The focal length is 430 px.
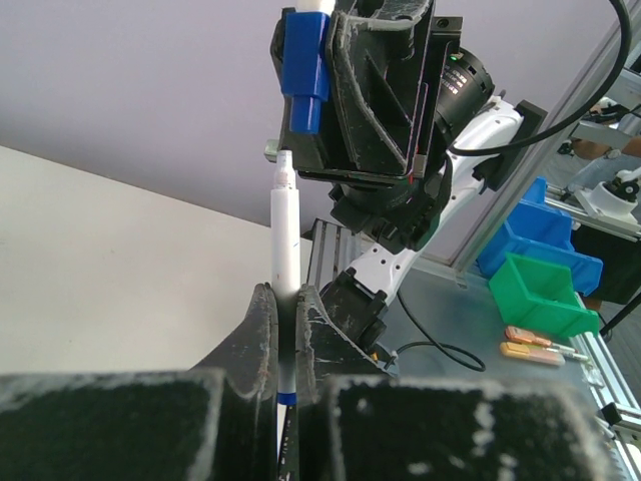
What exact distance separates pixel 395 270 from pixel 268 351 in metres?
0.442

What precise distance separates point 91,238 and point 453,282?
650 millimetres

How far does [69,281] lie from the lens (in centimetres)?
57.5

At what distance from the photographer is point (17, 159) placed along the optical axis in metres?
0.726

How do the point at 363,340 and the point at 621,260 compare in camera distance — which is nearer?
the point at 363,340

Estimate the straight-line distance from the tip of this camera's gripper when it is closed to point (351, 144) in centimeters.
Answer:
6.3

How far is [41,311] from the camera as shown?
0.527 meters

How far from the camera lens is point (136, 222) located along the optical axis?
701 mm

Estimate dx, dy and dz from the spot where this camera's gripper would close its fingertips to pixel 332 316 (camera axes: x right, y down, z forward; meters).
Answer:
(0.023, 0.072, 0.366)

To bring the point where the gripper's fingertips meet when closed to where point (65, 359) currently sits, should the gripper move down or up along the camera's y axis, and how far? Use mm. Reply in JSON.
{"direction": "down", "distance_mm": 124}

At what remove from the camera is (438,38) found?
0.721 ft

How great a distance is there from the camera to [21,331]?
50.0 centimetres

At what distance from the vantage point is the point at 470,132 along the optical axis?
0.434m

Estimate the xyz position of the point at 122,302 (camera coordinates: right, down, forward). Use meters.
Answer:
(-0.274, 0.085, 0.577)

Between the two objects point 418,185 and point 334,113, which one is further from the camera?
point 418,185

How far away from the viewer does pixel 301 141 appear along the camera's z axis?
174 mm

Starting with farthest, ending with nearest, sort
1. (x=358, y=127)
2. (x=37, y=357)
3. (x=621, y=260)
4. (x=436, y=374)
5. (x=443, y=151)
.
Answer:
(x=621, y=260)
(x=436, y=374)
(x=37, y=357)
(x=443, y=151)
(x=358, y=127)

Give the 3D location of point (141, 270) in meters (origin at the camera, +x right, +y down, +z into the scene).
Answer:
(-0.269, 0.044, 0.630)

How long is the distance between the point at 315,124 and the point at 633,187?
1254 millimetres

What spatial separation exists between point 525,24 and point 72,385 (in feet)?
2.461

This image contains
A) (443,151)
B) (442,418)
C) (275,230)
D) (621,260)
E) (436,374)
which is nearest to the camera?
(442,418)

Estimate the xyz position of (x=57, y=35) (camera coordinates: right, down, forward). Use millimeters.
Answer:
(-430, -335, 673)

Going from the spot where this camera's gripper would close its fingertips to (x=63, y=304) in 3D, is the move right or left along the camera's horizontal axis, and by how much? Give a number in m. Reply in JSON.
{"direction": "left", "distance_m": 0.329}

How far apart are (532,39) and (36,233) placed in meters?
0.789

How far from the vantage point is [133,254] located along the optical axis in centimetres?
64.9

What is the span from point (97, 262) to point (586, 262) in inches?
34.49

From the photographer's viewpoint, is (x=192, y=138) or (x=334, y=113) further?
(x=192, y=138)
